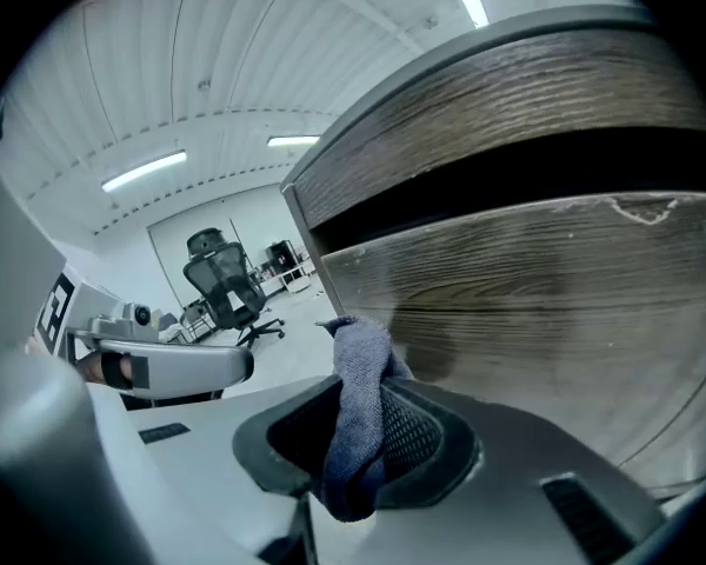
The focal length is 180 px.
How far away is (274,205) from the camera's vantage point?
3970mm

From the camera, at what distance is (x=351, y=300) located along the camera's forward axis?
0.185 metres

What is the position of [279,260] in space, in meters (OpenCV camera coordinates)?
(-1.567, -0.470, 3.651)

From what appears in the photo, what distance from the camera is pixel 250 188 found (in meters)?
3.529

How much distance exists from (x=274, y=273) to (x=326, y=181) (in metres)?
4.069

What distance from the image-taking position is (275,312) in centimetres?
246.6

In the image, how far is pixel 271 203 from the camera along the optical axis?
3905 mm

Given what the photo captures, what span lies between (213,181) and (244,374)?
15.273ft

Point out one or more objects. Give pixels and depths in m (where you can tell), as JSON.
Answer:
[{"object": "wood-grain cabinet door", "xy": [543, 296]}, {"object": "cloth", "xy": [358, 401], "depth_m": 0.085}]

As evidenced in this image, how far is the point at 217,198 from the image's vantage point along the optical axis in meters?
3.078

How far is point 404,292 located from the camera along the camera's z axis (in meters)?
0.135

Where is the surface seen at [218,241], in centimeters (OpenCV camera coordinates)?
(-108.4, -33.3, 123.2)

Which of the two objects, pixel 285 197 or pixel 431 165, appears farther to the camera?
pixel 285 197

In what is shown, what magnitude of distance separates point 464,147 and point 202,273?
5.443 feet

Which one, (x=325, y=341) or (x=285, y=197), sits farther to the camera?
(x=325, y=341)

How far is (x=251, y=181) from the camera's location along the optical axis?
11.553 ft

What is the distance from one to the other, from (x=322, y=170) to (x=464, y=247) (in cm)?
12.0

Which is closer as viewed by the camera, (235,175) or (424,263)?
(424,263)
